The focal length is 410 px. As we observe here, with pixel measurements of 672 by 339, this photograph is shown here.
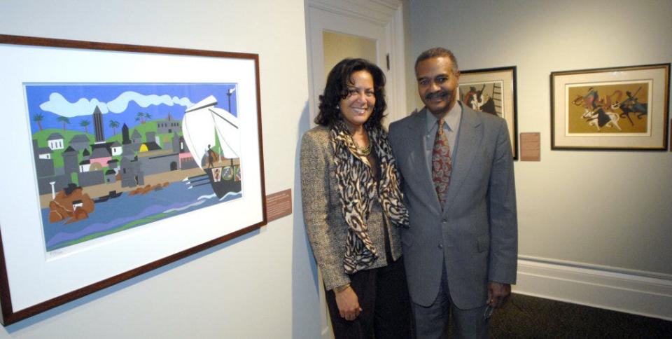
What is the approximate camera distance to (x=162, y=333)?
3.71ft

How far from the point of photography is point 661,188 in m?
2.63

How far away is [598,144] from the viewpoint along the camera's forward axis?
2773mm

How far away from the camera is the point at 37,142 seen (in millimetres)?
842

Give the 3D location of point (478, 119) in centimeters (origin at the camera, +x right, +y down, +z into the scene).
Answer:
(59, -21, 172)

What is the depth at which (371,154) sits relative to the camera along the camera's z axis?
1.70 m

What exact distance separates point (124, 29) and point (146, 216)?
465mm

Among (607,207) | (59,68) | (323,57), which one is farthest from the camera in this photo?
(607,207)

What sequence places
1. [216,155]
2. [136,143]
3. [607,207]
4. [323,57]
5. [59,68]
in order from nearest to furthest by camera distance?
[59,68]
[136,143]
[216,155]
[323,57]
[607,207]

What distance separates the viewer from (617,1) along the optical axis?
2.63 meters

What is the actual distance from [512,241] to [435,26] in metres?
2.08

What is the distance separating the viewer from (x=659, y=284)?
2.69 meters

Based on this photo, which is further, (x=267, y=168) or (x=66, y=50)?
(x=267, y=168)

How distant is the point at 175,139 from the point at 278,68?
55 cm

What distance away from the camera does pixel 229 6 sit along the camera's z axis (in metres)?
1.31

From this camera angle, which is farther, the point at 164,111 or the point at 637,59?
the point at 637,59

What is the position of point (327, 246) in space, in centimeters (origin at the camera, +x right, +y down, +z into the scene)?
(-3, 29, 155)

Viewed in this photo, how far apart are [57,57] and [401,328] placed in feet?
5.09

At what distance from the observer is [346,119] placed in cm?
166

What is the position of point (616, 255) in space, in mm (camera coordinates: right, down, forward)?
(1917, 586, 2824)

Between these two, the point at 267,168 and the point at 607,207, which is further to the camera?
the point at 607,207

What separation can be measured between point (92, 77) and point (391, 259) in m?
1.25

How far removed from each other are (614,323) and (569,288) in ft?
1.21
